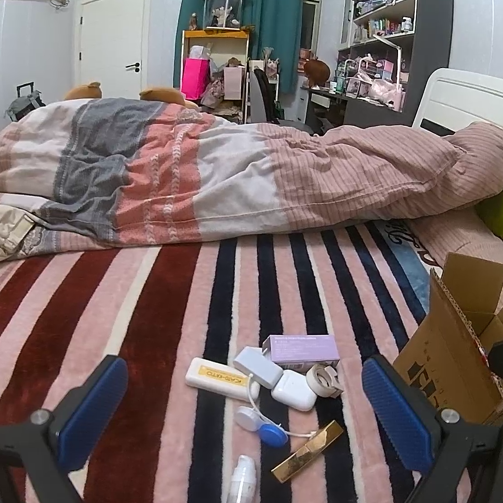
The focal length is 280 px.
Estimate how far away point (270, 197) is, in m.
0.501
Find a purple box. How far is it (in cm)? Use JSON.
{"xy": [301, 349], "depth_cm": 32.0}
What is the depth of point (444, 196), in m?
0.497
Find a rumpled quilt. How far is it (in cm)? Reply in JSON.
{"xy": [201, 182], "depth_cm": 49.4}
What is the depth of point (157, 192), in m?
0.479
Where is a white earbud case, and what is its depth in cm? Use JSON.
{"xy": [294, 391], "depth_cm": 28.7}
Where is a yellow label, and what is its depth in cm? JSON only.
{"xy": [217, 380], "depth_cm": 29.1}
